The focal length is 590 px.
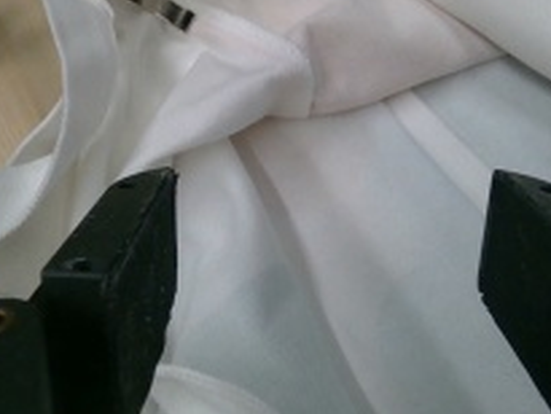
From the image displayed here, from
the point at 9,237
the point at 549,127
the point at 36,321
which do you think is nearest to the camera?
the point at 36,321

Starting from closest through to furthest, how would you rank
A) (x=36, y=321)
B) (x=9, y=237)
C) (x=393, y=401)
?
(x=36, y=321) → (x=9, y=237) → (x=393, y=401)

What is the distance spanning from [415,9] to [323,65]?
4.6 cm

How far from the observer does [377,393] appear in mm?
184

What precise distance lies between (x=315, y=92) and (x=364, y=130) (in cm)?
2.6

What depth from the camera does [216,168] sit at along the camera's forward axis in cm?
19.5

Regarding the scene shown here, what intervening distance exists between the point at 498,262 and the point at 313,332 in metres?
0.10

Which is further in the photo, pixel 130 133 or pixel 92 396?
pixel 130 133

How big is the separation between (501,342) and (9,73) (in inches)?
8.72

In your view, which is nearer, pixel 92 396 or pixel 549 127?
pixel 92 396

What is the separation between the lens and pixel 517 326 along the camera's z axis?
9.0 cm

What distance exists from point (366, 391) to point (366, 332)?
18 mm

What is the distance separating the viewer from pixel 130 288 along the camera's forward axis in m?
0.07

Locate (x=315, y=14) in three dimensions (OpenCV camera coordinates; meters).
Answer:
(0.014, -0.069, 0.204)

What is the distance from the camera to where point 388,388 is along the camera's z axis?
0.18 metres

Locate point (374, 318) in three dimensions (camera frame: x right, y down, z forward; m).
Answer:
(0.032, 0.036, 0.192)

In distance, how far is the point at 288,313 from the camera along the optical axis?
0.18 metres

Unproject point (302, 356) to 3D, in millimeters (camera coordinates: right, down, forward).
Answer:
(8, 45, 179)

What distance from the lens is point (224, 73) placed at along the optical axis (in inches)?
7.71

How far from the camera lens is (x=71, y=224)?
18.1 cm

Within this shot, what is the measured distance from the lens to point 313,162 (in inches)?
8.49

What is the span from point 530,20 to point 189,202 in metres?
0.13

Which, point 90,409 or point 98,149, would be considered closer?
point 90,409
